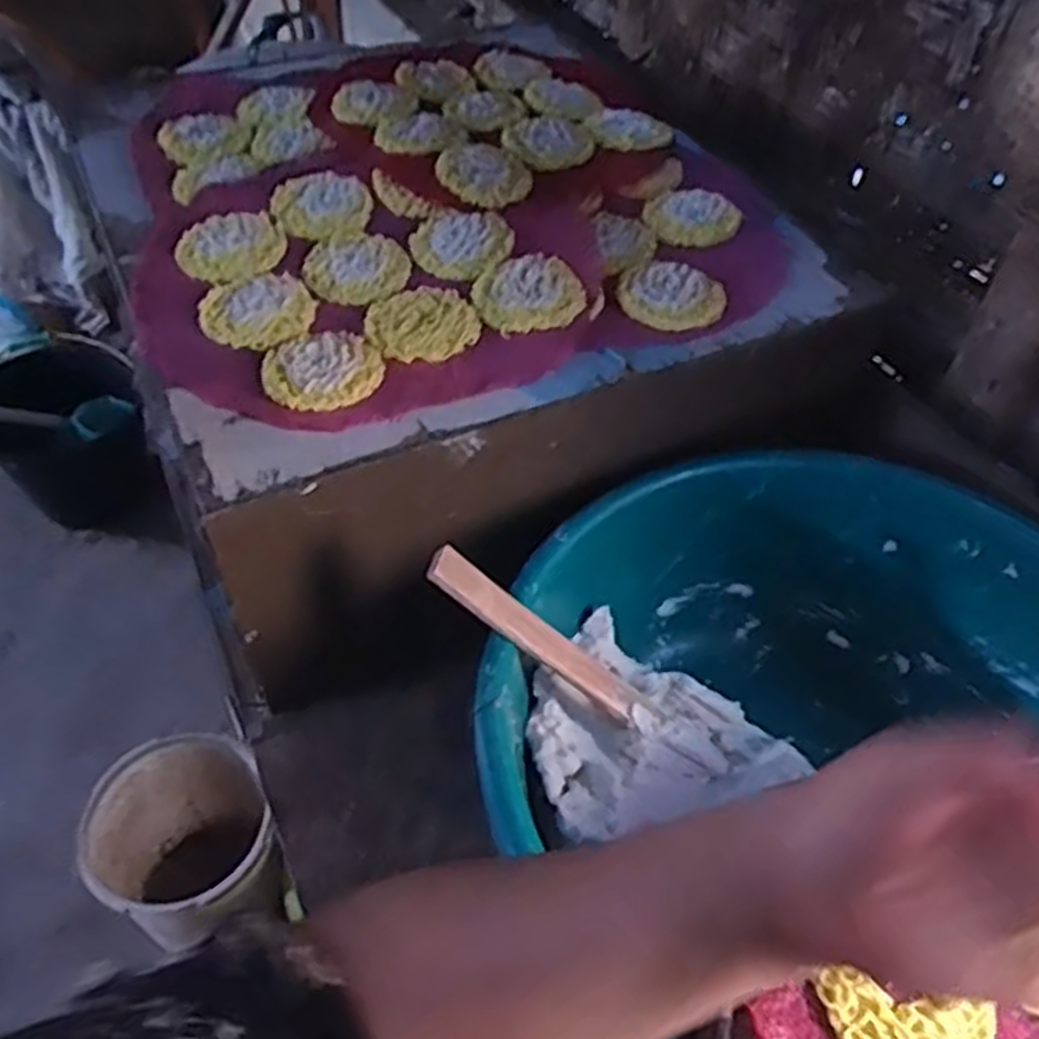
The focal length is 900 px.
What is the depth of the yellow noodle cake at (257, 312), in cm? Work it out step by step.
Endpoints: (200, 330), (316, 301)
True span ≈ 8.5 cm
Span in the image = √((316 − 200)² + (330 − 301)²) = 120 px
Depth = focal length × true span ÷ span in the image = 900 × 8.5 ÷ 120 = 63.8 cm
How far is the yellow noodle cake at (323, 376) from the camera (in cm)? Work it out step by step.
Endpoints: (260, 380), (385, 362)
True span ≈ 8.4 cm
Span in the image = √((385 − 260)² + (380 − 362)²) = 126 px
Depth = focal length × true span ÷ span in the image = 900 × 8.4 ÷ 126 = 60.0 cm
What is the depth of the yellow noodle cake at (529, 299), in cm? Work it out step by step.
Endpoints: (470, 294), (587, 294)
True span ≈ 8.5 cm
Span in the image = 587 − 470 = 117 px
Depth = focal length × true span ÷ span in the image = 900 × 8.5 ÷ 117 = 65.4 cm
